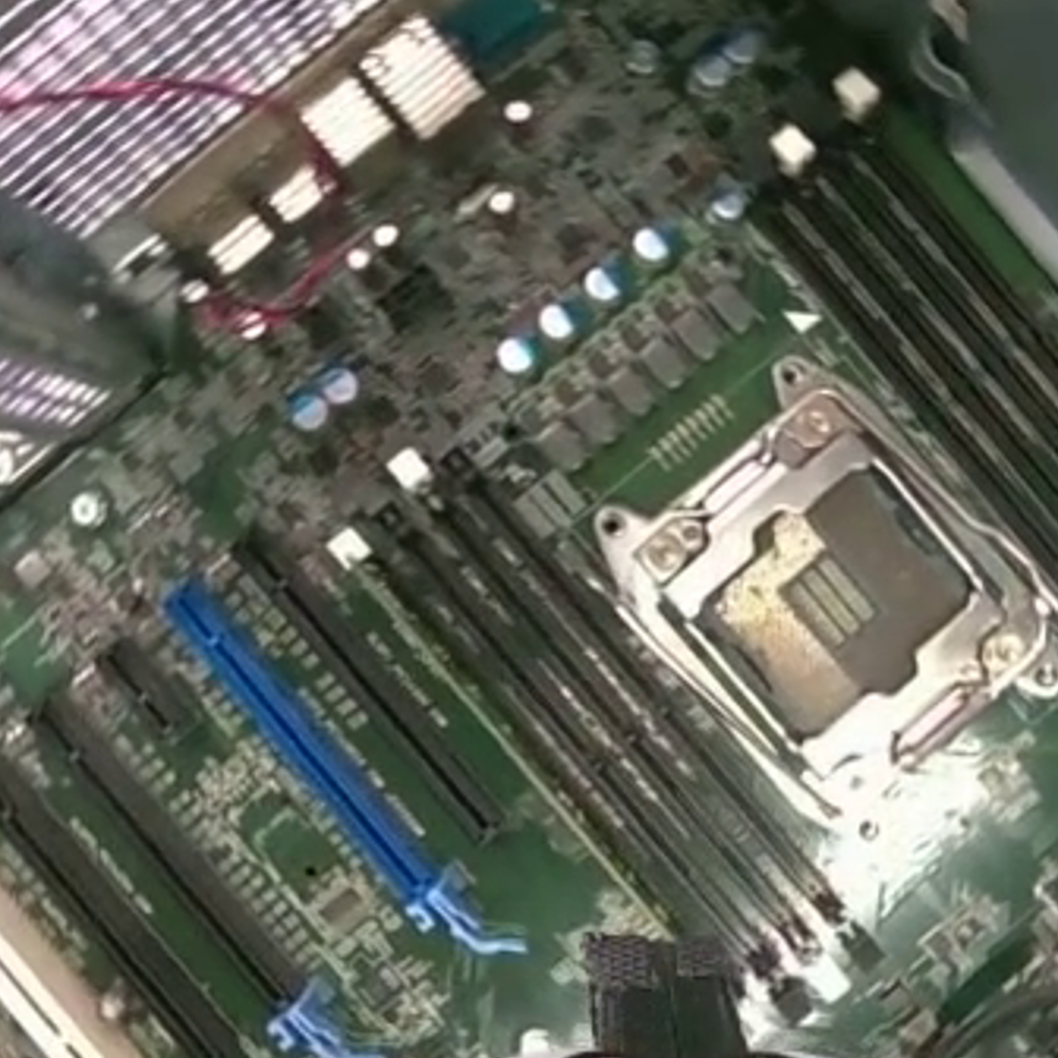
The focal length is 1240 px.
Suppose the picture is mirrored top-to-bottom. Is the blue connector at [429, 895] then to the left or right of the CPU socket?
left
Would the CPU socket have a smaller row number than the blue connector in an image array where row 0 is the top?
yes
If the arm picks up the CPU socket and sets it down on the blue connector, is its sideways motion in the image leftward?
yes
Treating the image as a 2D array with row 0 at the bottom, is the blue connector in a lower-numbered row than the CPU socket?
yes
